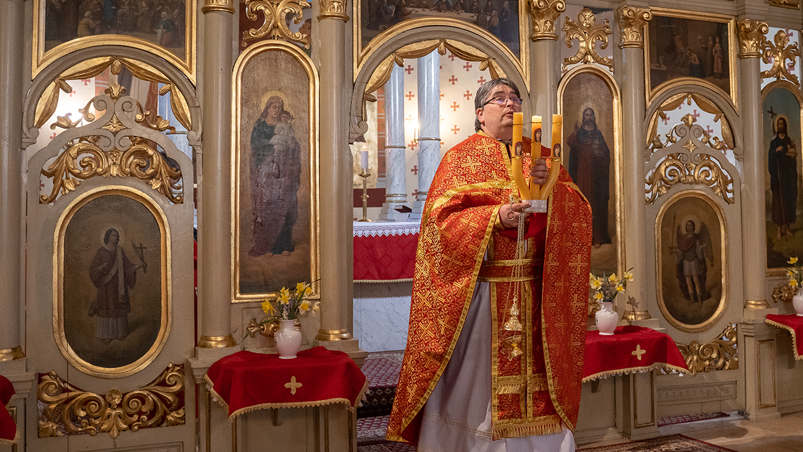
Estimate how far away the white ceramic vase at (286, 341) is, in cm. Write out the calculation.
Edge pixels: (287, 319), (287, 359)
Actual size ~ 29.3 cm
Size in the image = 359 - 319 = 40 px
Focal length ~ 700 px
Depth = focal length * actual size / size in the image = 700 * 29.3 / 40 = 512.8 cm
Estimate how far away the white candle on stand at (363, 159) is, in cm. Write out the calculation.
Edge pixels: (363, 145), (364, 169)
Actual size ~ 32.9 cm
Size in the image = sqrt((364 - 363)**2 + (169 - 145)**2) = 24 px
Depth = focal length * actual size / size in the image = 700 * 32.9 / 24 = 959.6 cm
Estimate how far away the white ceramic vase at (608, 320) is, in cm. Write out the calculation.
Edge pixels: (606, 301), (606, 335)
Actual size ~ 29.2 cm
Size in the image = 335 - 301 = 34 px
Depth = focal length * actual size / size in the image = 700 * 29.2 / 34 = 601.2 cm
